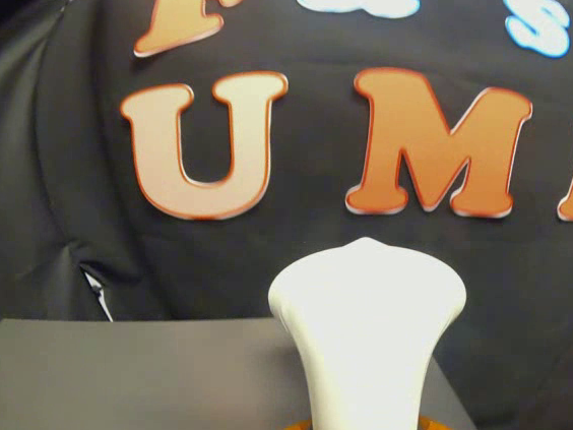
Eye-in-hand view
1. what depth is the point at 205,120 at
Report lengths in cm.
66.7cm.
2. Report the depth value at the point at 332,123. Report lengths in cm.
63.2cm.
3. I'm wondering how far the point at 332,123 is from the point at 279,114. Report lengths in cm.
10.6cm.
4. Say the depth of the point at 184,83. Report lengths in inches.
25.3in.
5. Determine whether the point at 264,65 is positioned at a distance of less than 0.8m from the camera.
Yes.
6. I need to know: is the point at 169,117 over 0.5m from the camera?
Yes.
